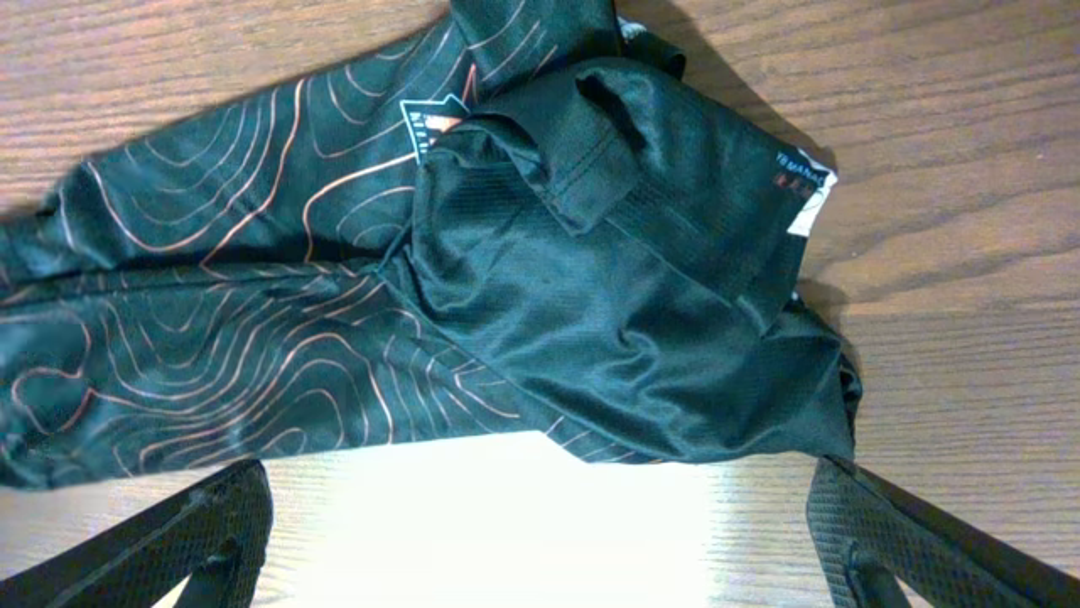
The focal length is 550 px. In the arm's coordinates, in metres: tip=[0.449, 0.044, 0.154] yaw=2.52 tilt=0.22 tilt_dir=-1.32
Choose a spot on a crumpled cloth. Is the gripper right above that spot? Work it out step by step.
Crumpled cloth: pixel (608, 287)
Where the gripper would land: (592, 300)
Gap right in the picture: about 0.006 m
Gap up in the picture: about 0.005 m
Picture right, in the arm's axes = (cos(yaw), sin(yaw)) = (cos(2.52), sin(2.52)) = (-0.813, 0.582)
Picture up, in the arm's axes = (-sin(yaw), cos(yaw)) = (-0.582, -0.813)
Move = gap right * picture right + gap up * picture up = 0.006 * (-0.813, 0.582) + 0.005 * (-0.582, -0.813) = (-0.008, -0.001) m
Target = tip + move = (0.449, 0.044) + (-0.008, -0.001) = (0.441, 0.043) m
Distance to move = sqrt((-0.008)^2 + (-0.001)^2) = 0.008 m
Lined up (within 0.02 m)? 0.008 < 0.02, so yes
